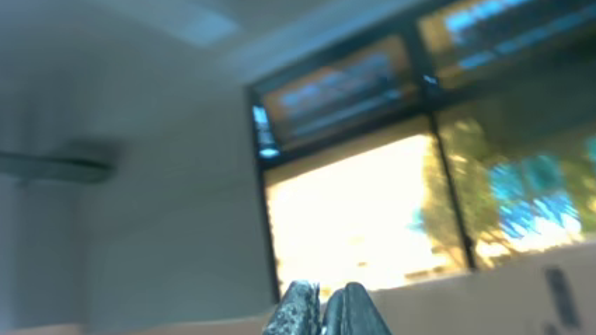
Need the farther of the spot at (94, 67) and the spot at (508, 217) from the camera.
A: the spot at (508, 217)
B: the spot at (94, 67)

B

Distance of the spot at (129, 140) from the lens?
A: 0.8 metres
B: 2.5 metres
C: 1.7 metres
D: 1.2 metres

B

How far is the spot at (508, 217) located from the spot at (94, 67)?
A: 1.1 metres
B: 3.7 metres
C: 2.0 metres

C

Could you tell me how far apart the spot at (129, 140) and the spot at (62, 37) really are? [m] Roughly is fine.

0.6 metres

